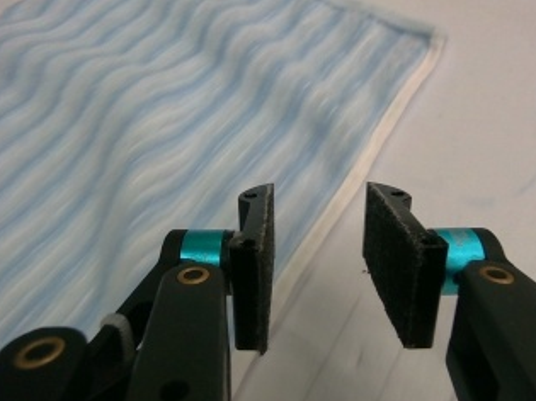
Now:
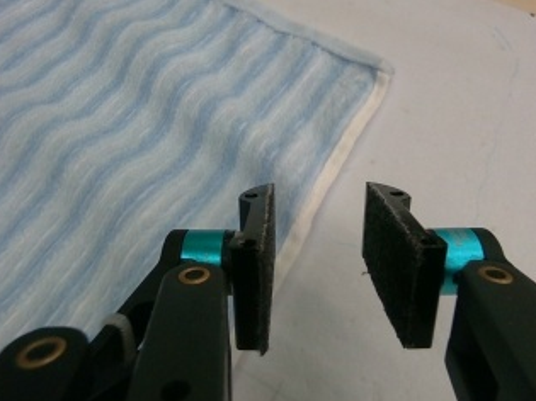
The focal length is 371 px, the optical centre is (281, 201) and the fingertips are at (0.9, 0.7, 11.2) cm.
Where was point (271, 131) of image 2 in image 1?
[330, 92]
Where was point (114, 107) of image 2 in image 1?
[194, 69]
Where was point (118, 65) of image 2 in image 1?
[197, 33]
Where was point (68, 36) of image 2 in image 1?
[152, 14]
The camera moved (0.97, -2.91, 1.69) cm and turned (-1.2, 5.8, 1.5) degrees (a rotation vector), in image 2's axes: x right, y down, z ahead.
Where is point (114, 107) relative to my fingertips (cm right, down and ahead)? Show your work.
Same point in image 1: (194, 69)
Lens distortion: small
Without the rotation = (194, 69) rotated by (1.2, -5.8, -1.5) degrees = (149, 59)
Shift in y = 59 − 107 = -48 px
Pixels from centre = 59 − 201 = -142 px
Depth = (focal length × move down − pixels from centre × move ahead) / shift = (371 × (-2.91) − (-142) × 1.69) / (-48) = (-1079.61 − (-239.98)) / (-48) = -839.63 / (-48) = 17.5 cm
Right of the camera = (x − centre x) × depth / focal length = (114 − 281) × 17.5 / 371 = -7.9 cm
Down from the camera = (y − centre y) × depth / focal length = (107 − 201) × 17.5 / 371 = -4.4 cm
Offset = (right, down, depth) − fingertips = (-7.9, -4.4, 17.5) − (0.9, 0.7, 11.2) = (-8.8, -5.1, 6.3) cm
Would the fingertips close on that exact spot? no
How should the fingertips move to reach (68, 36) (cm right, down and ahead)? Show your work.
Same point in image 1: (152, 14)
Lens distortion: small
Without the rotation = (152, 14) rotated by (1.2, -5.8, -1.5) degrees = (101, 0)
Shift in y = 0 − 36 = -36 px
Pixels from centre = 0 − 201 = -201 px
Depth = (focal length × move down − pixels from centre × move ahead) / shift = (371 × (-2.91) − (-201) × 1.69) / (-36) = (-1079.61 − (-339.69)) / (-36) = -739.92 / (-36) = 20.6 cm
Right of the camera ≈ -12.0 cm
Down from the camera ≈ -9.3 cm
Offset = (right, down, depth) − fingertips = (-12.0, -9.3, 20.6) − (0.9, 0.7, 11.2) = (-12.9, -10.0, 9.4) cm
Would the fingertips close on that exact spot? no
